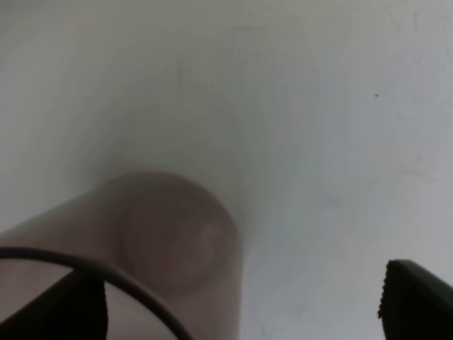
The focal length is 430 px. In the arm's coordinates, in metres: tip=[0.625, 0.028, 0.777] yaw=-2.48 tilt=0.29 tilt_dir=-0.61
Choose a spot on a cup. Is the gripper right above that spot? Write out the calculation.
Cup: pixel (177, 244)
Going straight down, the gripper lands at: (246, 241)
Gap right in the image ~ -0.027 m
Gap up in the image ~ -0.002 m
Image right, in the arm's axes = (cos(yaw), sin(yaw)) = (cos(-2.48), sin(-2.48)) = (-0.789, -0.614)
Image up, in the arm's axes = (-sin(yaw), cos(yaw)) = (0.614, -0.789)
Move = gap right * image right + gap up * image up = -0.027 * (-0.789, -0.614) + (-0.002) * (0.614, -0.789) = (0.020, 0.018) m
New position = tip + move = (0.625, 0.028) + (0.020, 0.018) = (0.645, 0.046) m
Distance to move = sqrt(0.020**2 + 0.018**2) = 0.027 m
Lined up (within 0.02 m)? 0.027 >= 0.02, so no
